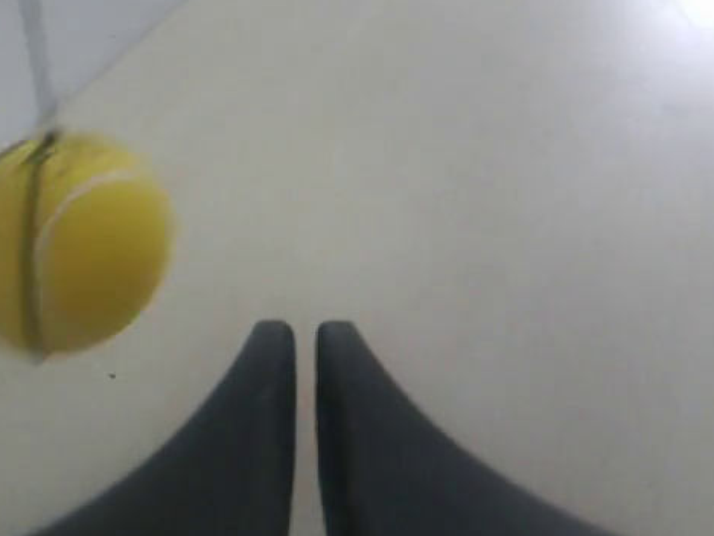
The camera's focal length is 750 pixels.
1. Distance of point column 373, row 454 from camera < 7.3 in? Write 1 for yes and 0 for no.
1
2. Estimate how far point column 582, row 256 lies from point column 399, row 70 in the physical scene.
about 6.6 in
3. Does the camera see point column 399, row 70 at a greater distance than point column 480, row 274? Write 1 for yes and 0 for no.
1
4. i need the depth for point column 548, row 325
about 12.7 in
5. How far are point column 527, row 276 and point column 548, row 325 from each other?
about 1.1 in
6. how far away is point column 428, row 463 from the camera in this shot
about 2.9 in
